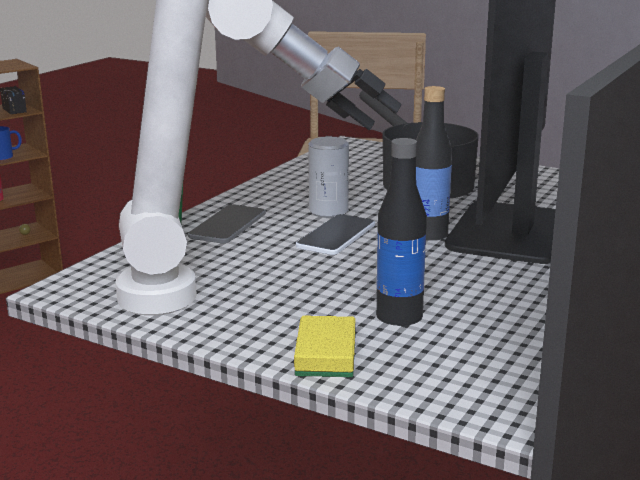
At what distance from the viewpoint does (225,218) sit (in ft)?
4.92

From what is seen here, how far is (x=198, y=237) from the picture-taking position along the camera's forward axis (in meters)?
1.43

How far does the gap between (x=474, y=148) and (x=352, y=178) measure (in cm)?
23.9

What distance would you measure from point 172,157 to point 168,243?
11.0 centimetres

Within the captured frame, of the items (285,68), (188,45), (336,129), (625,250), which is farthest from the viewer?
(285,68)

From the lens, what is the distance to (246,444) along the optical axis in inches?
94.62

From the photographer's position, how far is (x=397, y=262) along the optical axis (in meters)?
1.13

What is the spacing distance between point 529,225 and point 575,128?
0.66 m

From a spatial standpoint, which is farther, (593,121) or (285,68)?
(285,68)

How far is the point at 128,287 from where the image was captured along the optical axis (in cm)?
118.8

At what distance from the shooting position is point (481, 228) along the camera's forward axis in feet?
4.73

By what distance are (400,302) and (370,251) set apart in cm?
24.7

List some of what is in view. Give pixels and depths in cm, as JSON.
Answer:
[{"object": "bottle", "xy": [401, 242], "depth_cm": 111.7}]

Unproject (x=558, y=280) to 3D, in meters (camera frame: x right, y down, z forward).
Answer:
(0.211, 0.036, 0.816)

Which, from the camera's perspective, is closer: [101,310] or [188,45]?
[188,45]

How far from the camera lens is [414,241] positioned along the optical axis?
1119 mm

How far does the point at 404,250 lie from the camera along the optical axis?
1120mm

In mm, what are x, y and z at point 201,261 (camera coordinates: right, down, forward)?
(-174, 32, 1355)
